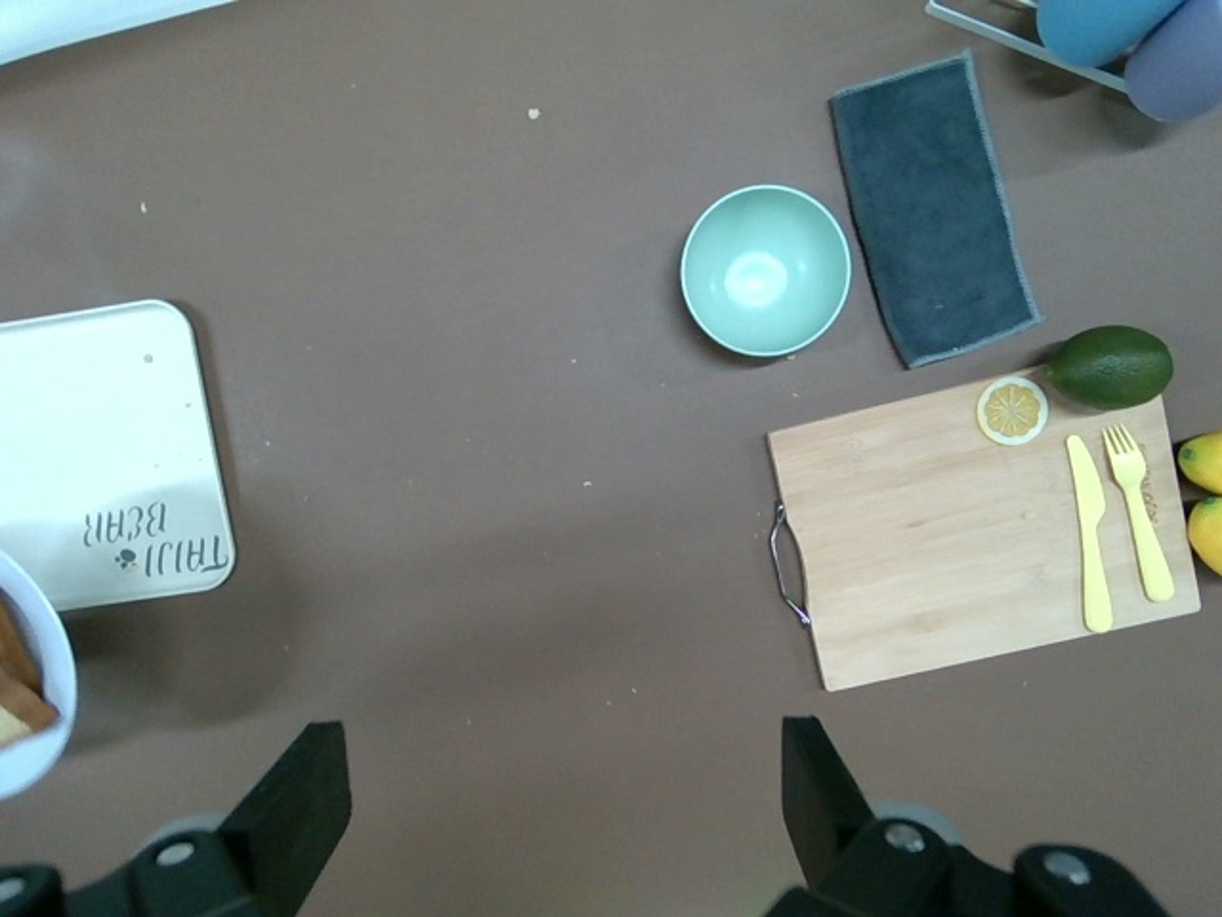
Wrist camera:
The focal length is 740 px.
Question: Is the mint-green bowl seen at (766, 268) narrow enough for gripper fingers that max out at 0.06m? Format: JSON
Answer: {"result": false}

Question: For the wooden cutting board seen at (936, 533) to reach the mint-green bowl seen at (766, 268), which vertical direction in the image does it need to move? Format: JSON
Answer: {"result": "up"}

